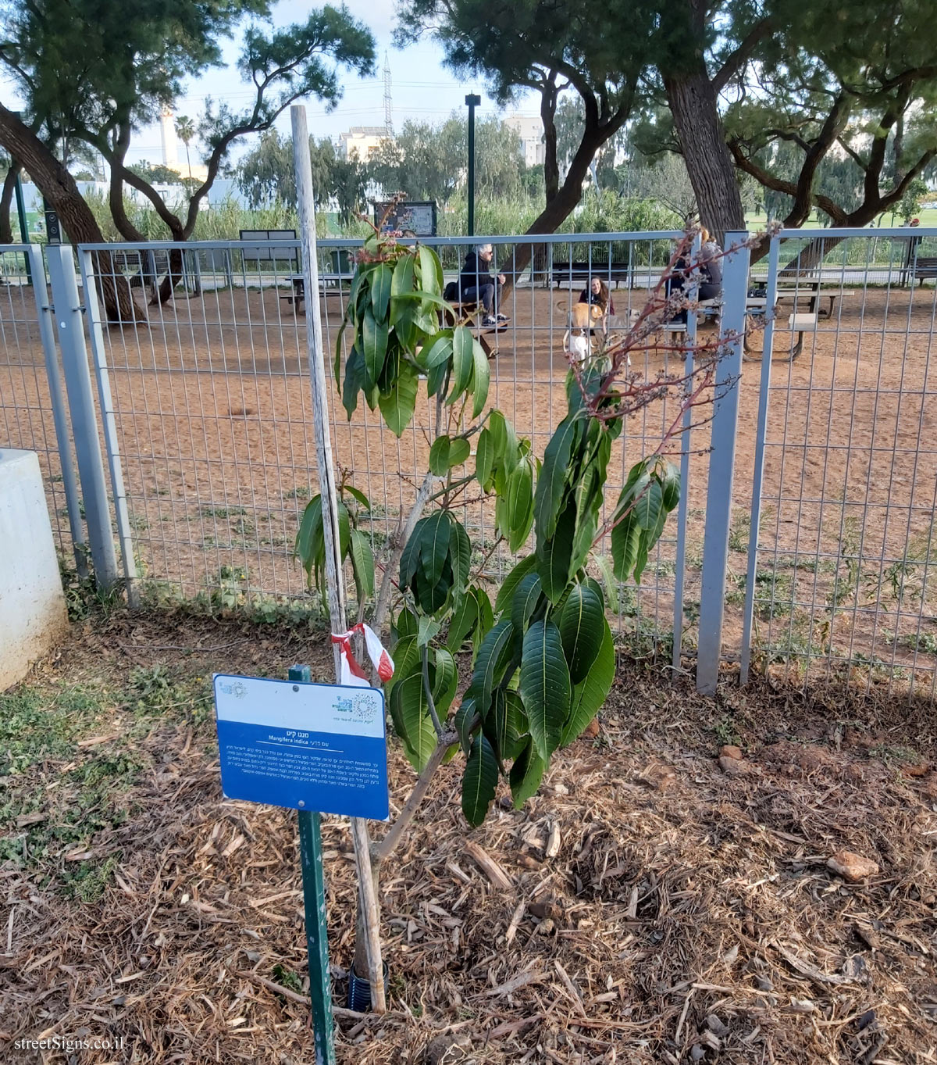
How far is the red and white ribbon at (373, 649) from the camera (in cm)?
191.7
